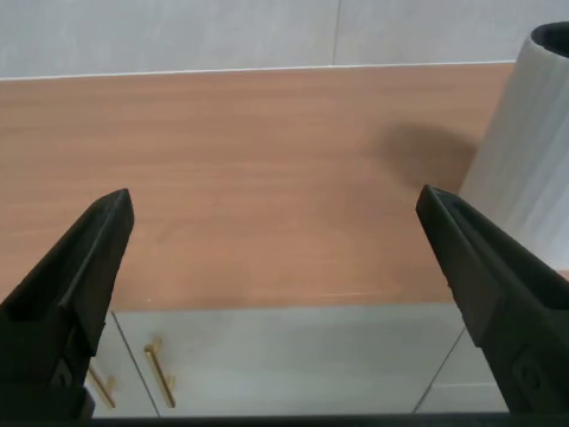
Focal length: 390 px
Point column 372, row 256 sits 0.423 m from the camera.
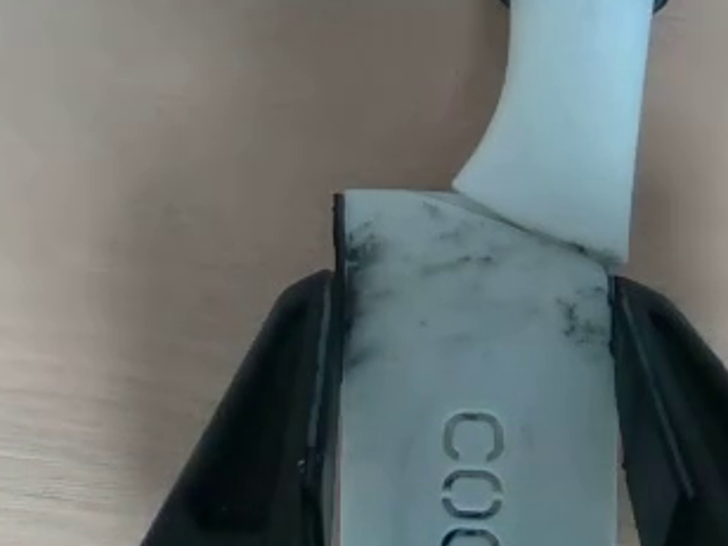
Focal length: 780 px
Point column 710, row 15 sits 0.156 m from the camera.
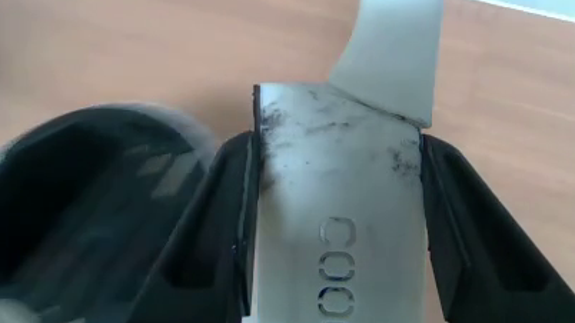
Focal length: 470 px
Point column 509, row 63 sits 0.547 m from the camera.
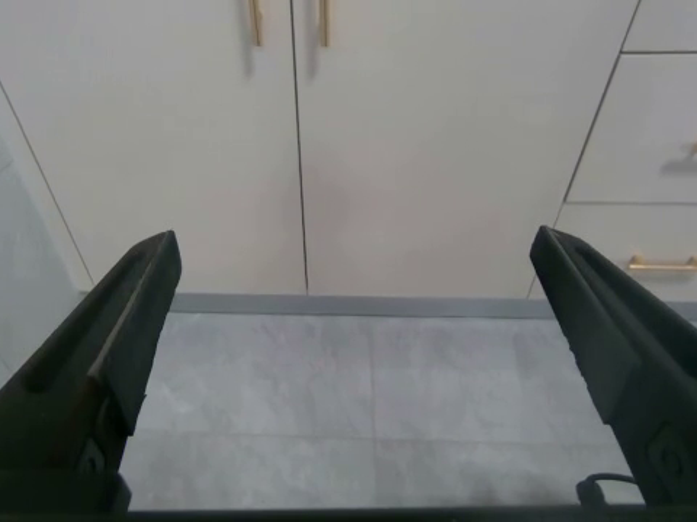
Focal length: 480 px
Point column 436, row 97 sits 0.660 m from the camera.
